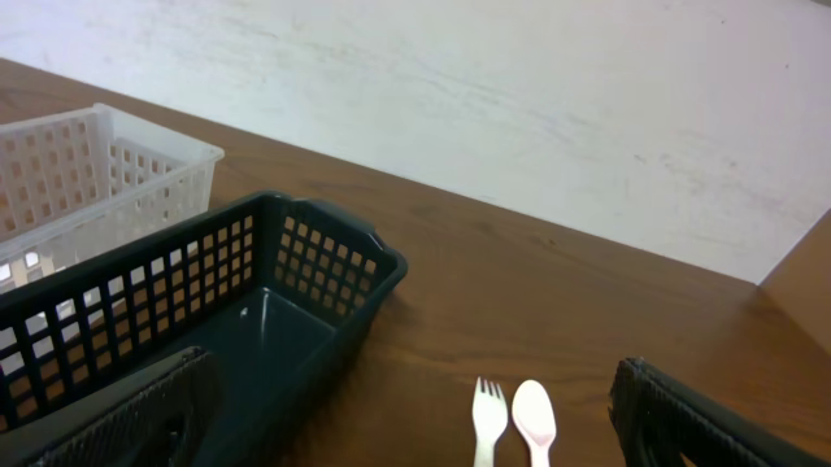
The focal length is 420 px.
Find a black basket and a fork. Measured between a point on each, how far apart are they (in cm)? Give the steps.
Black basket: at (257, 284), depth: about 34.2 cm
Fork: at (488, 397), depth: about 31.8 cm
Difference across the image: about 20.1 cm
Depth difference = 34.2 - 31.8 = 2.4 cm
Distance = sqrt(difference across the image^2 + depth difference^2) = sqrt(20.1^2 + 2.4^2) = 20.2 cm
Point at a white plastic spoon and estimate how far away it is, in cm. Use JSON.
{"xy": [533, 409], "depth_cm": 31.7}
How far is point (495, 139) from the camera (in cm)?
57.3
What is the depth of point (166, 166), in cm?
34.2
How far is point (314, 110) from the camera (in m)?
0.577
